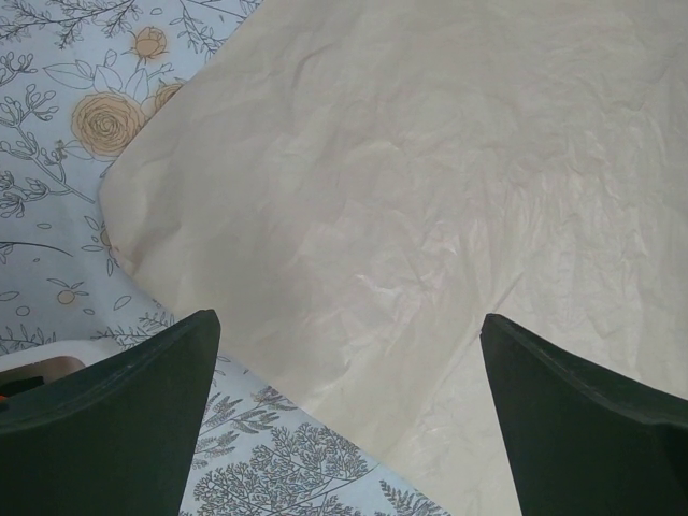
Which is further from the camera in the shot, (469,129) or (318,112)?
(469,129)

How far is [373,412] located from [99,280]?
0.189 m

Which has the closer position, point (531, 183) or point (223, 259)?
point (223, 259)

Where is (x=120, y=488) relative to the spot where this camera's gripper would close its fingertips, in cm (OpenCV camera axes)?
(-4.6, 2.4, -6.0)

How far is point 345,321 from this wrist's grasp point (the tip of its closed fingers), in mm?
158

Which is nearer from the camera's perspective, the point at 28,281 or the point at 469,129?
the point at 28,281

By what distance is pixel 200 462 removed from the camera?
0.919 ft

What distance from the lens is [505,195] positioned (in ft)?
1.113

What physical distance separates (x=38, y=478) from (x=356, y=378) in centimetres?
25.0

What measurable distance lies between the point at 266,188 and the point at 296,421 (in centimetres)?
15.0

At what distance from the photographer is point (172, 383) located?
112 mm

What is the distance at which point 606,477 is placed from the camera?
75mm

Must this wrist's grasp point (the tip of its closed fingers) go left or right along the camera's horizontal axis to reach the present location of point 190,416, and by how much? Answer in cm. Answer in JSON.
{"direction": "left", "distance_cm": 4.4}

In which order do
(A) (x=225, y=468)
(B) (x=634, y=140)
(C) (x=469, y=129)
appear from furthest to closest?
(B) (x=634, y=140) → (C) (x=469, y=129) → (A) (x=225, y=468)

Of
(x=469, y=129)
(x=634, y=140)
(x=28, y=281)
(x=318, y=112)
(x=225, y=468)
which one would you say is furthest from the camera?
(x=634, y=140)

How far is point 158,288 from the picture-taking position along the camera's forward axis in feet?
0.911

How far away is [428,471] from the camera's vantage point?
12.47 inches

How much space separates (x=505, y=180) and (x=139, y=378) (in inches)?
12.01

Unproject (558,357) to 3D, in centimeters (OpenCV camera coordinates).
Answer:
(4.9, 2.3, 10.3)

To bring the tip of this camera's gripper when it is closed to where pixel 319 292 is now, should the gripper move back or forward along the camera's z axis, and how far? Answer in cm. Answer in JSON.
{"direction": "forward", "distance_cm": 15.3}

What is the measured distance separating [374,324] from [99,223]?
179mm

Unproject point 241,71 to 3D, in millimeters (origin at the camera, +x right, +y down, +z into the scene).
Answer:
(-65, -118, 295)

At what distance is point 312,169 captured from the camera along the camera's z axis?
0.304m

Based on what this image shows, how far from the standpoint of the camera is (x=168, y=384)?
0.110 m

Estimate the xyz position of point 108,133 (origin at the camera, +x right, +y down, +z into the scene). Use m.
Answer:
(-0.138, -0.073, 0.275)

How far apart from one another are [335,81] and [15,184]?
0.655ft

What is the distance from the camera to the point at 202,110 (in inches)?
11.33
